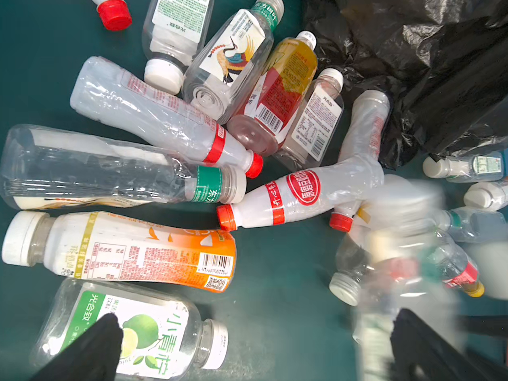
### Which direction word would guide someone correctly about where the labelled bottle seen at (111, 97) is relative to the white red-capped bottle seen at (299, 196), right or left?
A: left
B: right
A

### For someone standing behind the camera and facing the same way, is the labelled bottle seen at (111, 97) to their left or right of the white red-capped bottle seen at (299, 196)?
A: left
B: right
A

